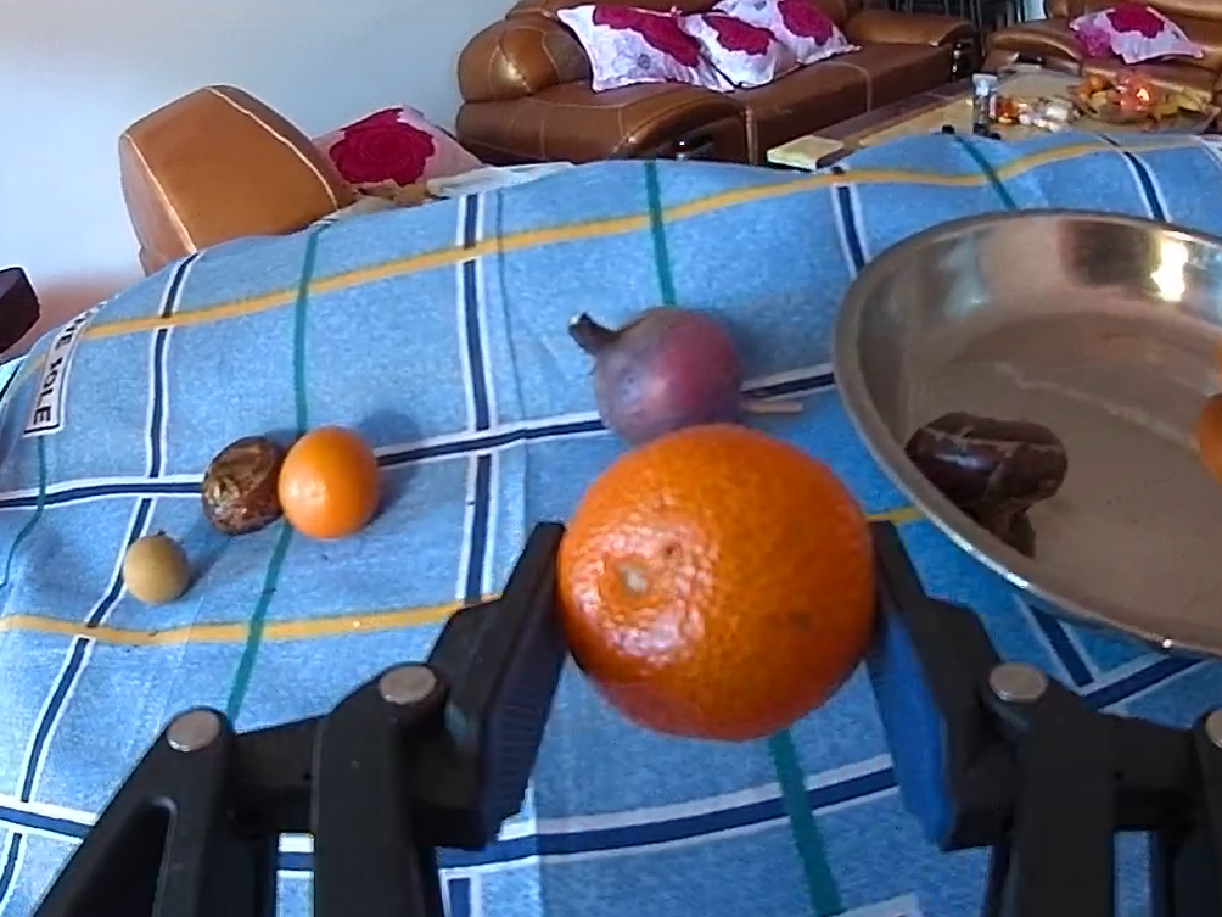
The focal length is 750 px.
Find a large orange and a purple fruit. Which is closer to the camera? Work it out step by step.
Large orange: at (717, 574), depth ≈ 9.0 cm
Purple fruit: at (670, 370), depth ≈ 23.3 cm
Depths: 9.0 < 23.3
Answer: large orange
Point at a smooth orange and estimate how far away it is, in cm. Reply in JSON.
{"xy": [331, 480], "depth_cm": 22.0}
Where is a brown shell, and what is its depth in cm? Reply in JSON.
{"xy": [244, 480], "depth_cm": 23.1}
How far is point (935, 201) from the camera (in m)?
0.30
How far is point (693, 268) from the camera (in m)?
0.29
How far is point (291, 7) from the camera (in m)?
1.90
